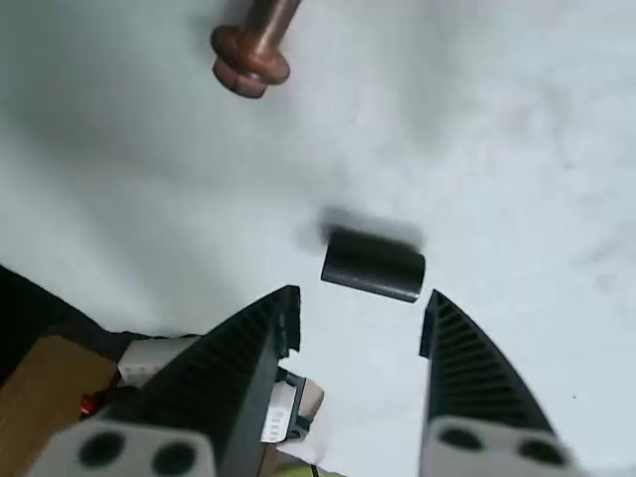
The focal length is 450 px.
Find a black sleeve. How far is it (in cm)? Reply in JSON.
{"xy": [373, 264], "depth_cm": 15.7}
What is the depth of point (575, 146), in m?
0.120
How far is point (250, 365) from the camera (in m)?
0.100
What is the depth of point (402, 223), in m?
0.151
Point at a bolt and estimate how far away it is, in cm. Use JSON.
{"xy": [253, 52], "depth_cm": 10.8}
